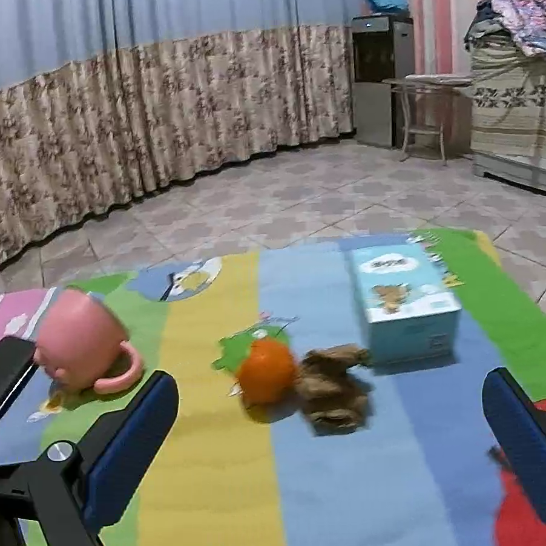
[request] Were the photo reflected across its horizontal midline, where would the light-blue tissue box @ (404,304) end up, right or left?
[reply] right
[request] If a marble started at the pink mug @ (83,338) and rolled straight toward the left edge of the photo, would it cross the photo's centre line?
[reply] no
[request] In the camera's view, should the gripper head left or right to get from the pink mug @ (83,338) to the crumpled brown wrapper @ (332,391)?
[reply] right
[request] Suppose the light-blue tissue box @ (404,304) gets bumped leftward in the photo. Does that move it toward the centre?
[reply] yes
